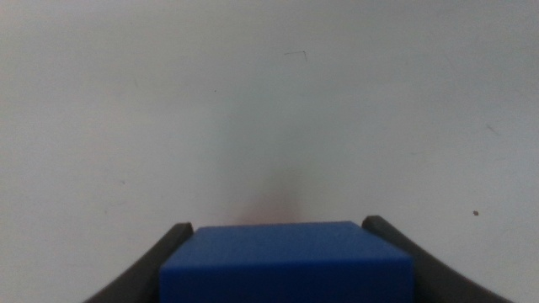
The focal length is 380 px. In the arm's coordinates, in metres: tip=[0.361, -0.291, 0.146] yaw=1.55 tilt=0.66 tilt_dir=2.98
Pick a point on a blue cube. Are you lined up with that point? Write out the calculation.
Blue cube: at (286, 261)
Where the gripper would land, going straight down: (285, 244)
Error right in the picture ≈ -0.003 m
Error up in the picture ≈ -0.004 m
Picture right, in the arm's axes = (cos(yaw), sin(yaw)) = (cos(1.55), sin(1.55)) = (0.021, 1.000)
Picture up, in the arm's axes = (-sin(yaw), cos(yaw)) = (-1.000, 0.021)
Move = error right × picture right + error up × picture up = -0.003 × (0.021, 1.000) + (-0.004) × (-1.000, 0.021) = (0.004, -0.003) m
New position = tip + move = (0.361, -0.291) + (0.004, -0.003) = (0.365, -0.294) m
Distance to move = √(0.004² + (-0.003)²) = 0.005 m
Lined up (within 0.02 m)? 0.005 < 0.02, so yes
